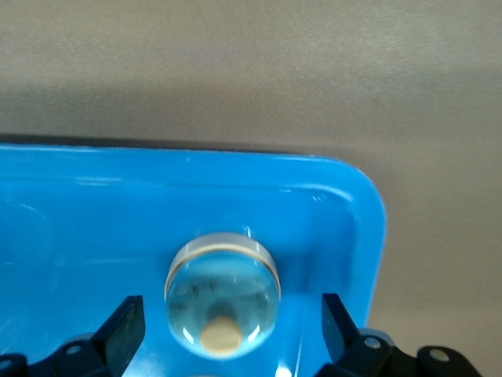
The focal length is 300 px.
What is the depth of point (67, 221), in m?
0.163
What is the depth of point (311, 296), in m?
0.182
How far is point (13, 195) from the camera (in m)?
0.157
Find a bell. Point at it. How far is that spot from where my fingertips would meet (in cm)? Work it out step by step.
Where the fingertips would meet: at (232, 300), depth ≈ 16.4 cm
Bell: at (223, 294), depth ≈ 14.2 cm
Forward = object depth - fingertip depth = 14.2 - 16.4 = -2.2 cm
Right of the fingertips ≈ -0.3 cm
Down from the fingertips ≈ -1.1 cm
Total distance = sqrt(forward^2 + right^2 + down^2) = sqrt((-2.2)^2 + (-0.3)^2 + (-1.1)^2) = 2.5 cm
